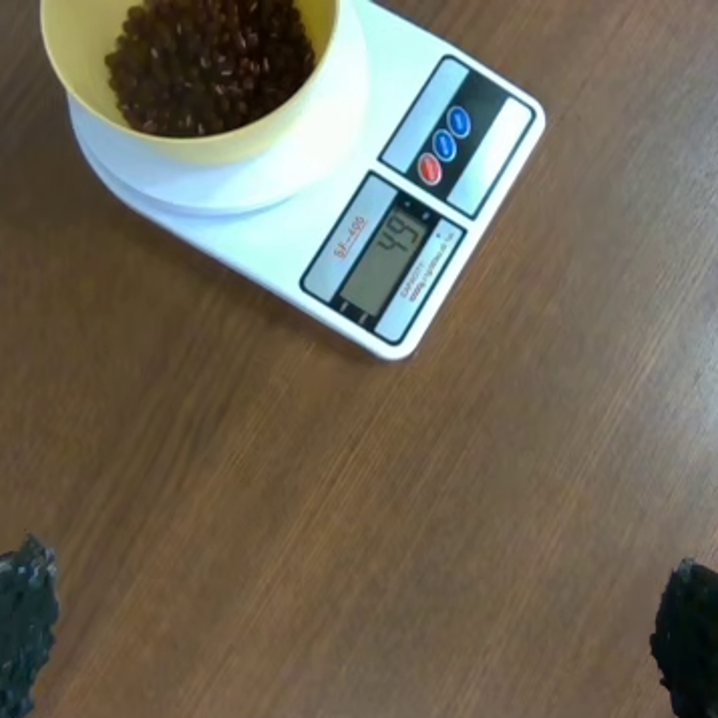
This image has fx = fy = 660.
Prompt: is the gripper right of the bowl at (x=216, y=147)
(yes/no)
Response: yes

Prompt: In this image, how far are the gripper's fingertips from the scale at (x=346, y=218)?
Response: 24.0 cm

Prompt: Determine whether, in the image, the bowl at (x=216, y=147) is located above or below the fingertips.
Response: above

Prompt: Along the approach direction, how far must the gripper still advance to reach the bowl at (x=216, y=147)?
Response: 20.2 cm

